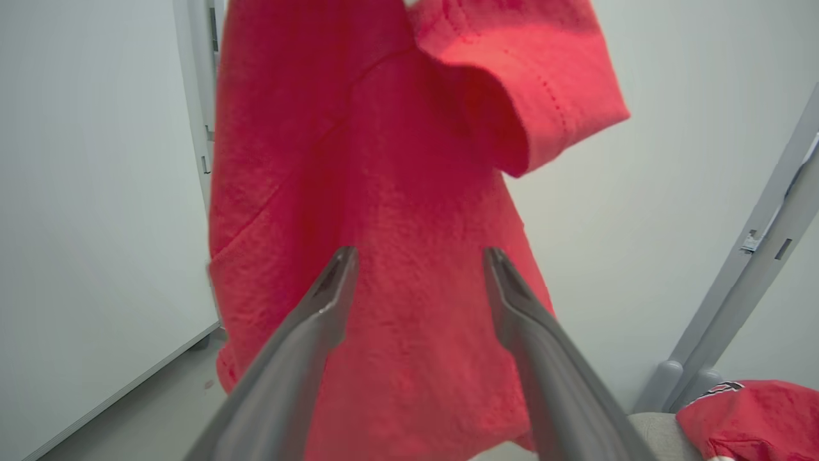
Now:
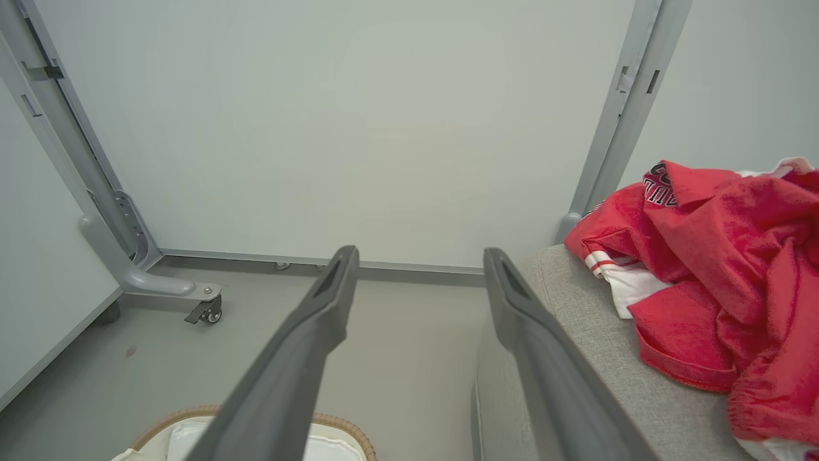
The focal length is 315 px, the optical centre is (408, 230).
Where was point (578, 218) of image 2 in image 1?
[682, 374]
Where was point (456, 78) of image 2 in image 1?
[570, 208]
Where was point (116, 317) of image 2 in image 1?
[205, 345]
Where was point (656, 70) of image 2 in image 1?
[788, 239]
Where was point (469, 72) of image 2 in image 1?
[585, 205]
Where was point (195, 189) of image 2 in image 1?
hidden
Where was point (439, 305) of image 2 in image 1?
hidden
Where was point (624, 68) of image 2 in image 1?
[752, 231]
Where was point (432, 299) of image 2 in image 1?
hidden
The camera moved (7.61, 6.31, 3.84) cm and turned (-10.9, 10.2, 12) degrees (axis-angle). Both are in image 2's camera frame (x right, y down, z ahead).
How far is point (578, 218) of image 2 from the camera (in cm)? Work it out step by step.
Same point in image 1: (682, 374)
Lens distortion: too large to triangulate
Estimated depth ≈ 62.0 cm
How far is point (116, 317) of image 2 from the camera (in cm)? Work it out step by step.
Same point in image 1: (205, 345)
Lens distortion: too large to triangulate
Estimated depth ≈ 68.5 cm
